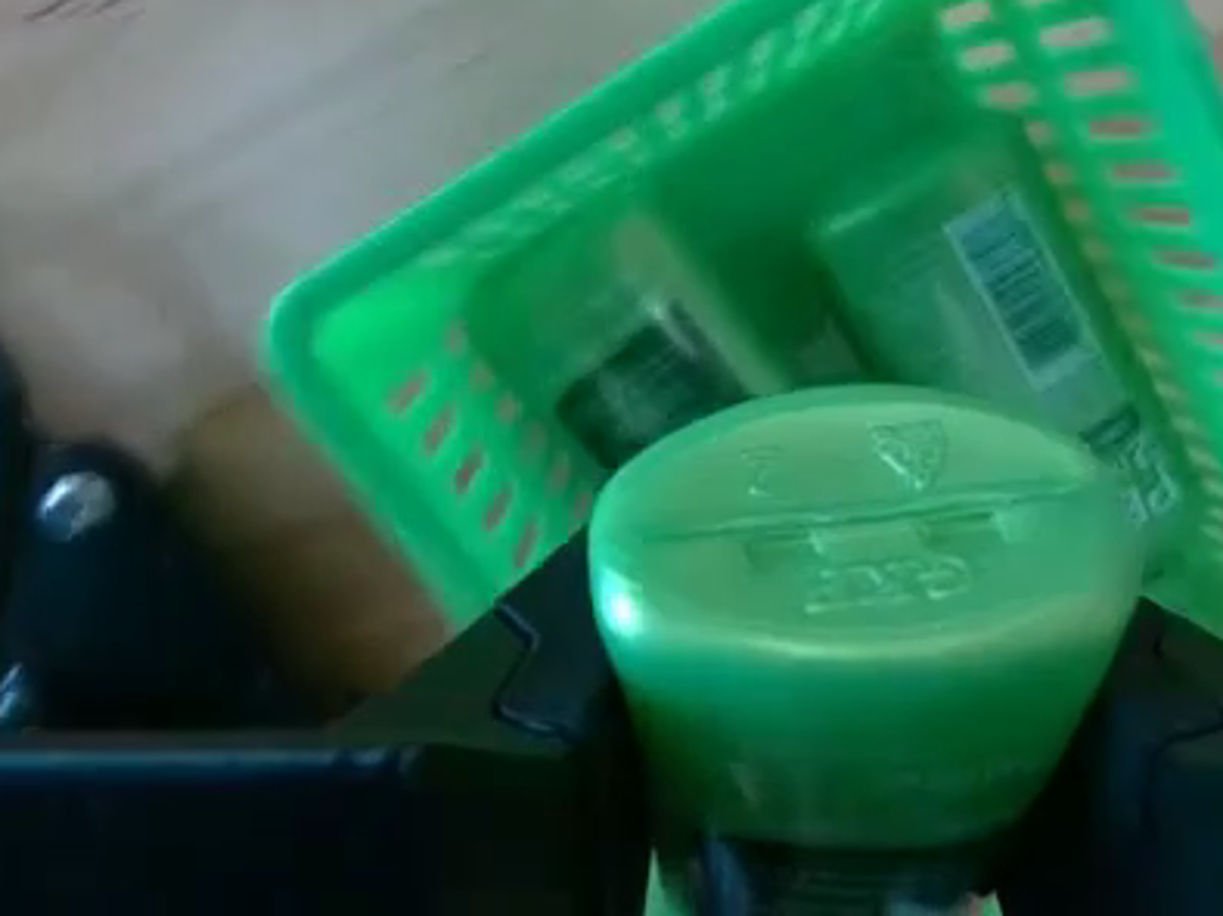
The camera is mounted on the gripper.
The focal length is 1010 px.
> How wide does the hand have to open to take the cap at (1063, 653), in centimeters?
3.4 cm
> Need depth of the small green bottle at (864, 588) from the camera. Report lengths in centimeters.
6.4 cm
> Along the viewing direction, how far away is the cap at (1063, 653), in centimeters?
6.0 cm
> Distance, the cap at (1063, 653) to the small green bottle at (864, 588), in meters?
0.012 m
